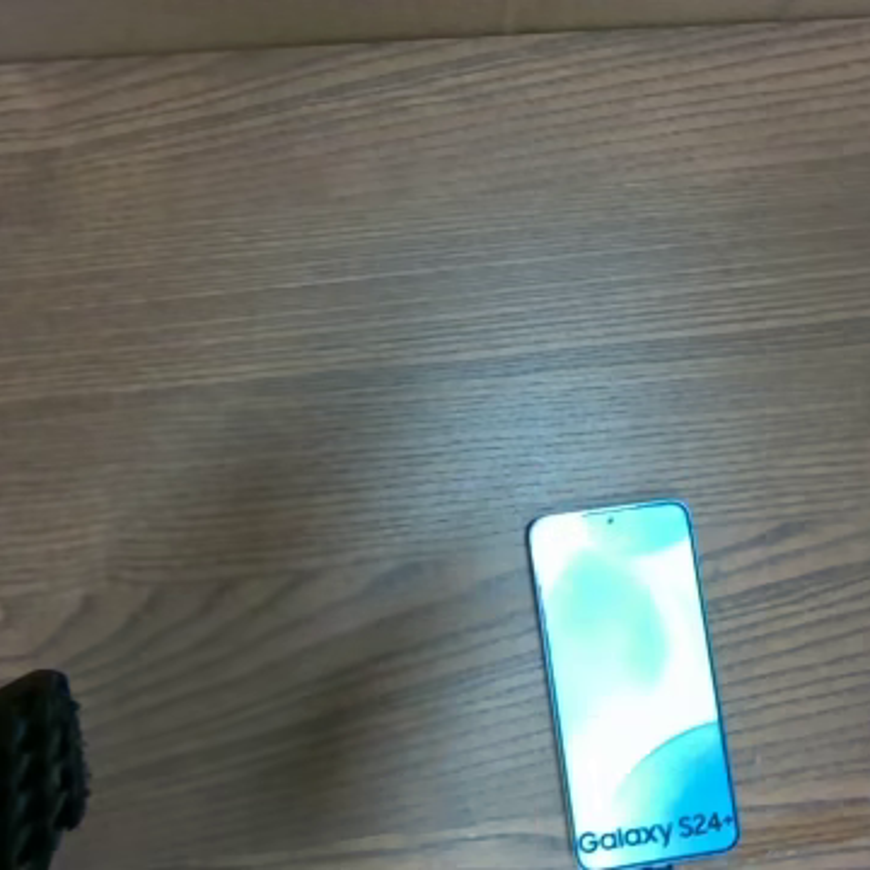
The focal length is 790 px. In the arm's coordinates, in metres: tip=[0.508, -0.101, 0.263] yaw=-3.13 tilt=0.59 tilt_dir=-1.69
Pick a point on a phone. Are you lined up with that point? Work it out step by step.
Phone: at (615, 554)
Going straight down, the gripper lands at: (405, 587)
Error right in the image ≈ 0.095 m
Error up in the image ≈ 0.016 m
Image right, in the arm's axes = (cos(yaw), sin(yaw)) = (cos(-3.13), sin(-3.13)) = (-1.000, -0.012)
Image up, in the arm's axes = (-sin(yaw), cos(yaw)) = (0.012, -1.000)
Move = error right × image right + error up × image up = 0.095 × (-1.000, -0.012) + 0.016 × (0.012, -1.000) = (-0.095, -0.017) m
New position = tip + move = (0.508, -0.101) + (-0.095, -0.017) = (0.413, -0.118) m
Distance to move = √((-0.095)² + (-0.017)²) = 0.097 m
Lined up (within 0.02 m)? 0.097 ≥ 0.02, so no
